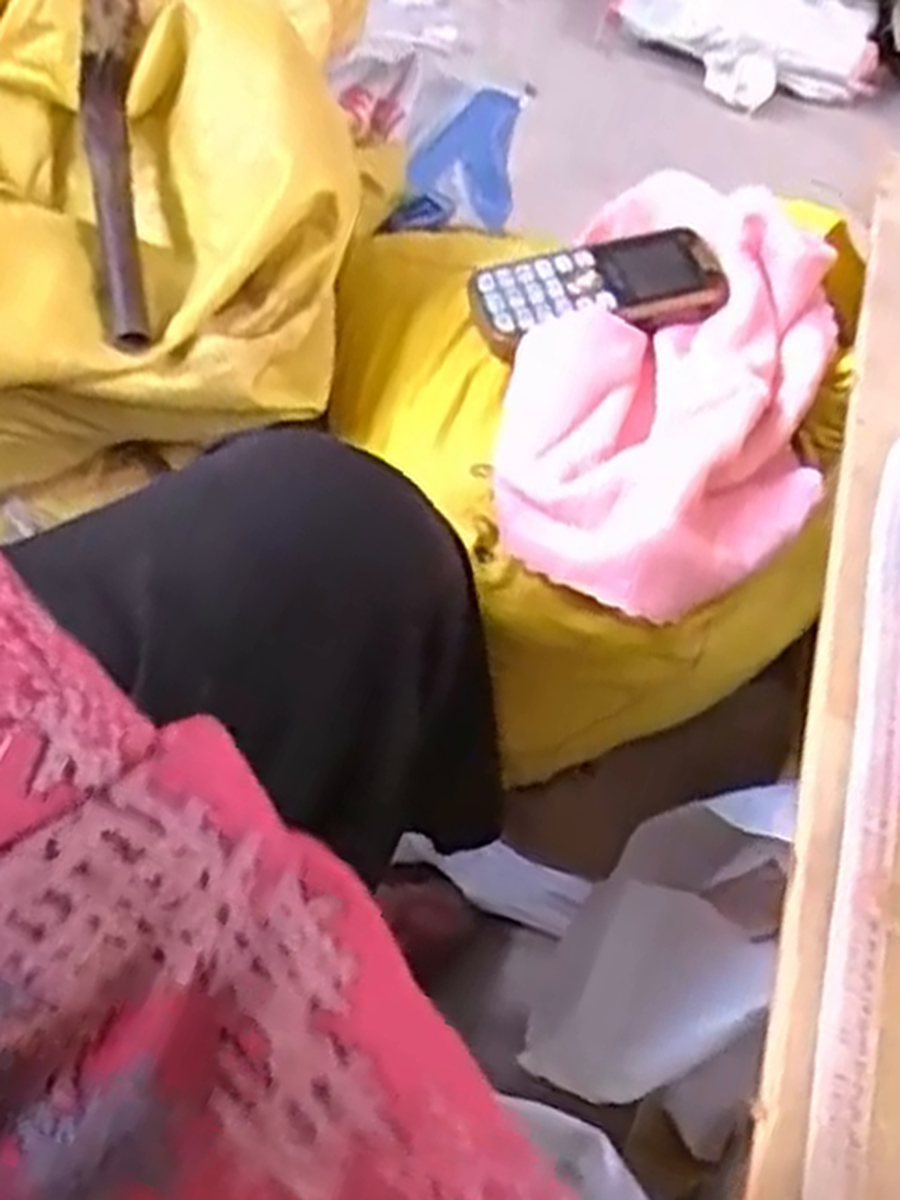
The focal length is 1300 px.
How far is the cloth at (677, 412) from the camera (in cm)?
64.3
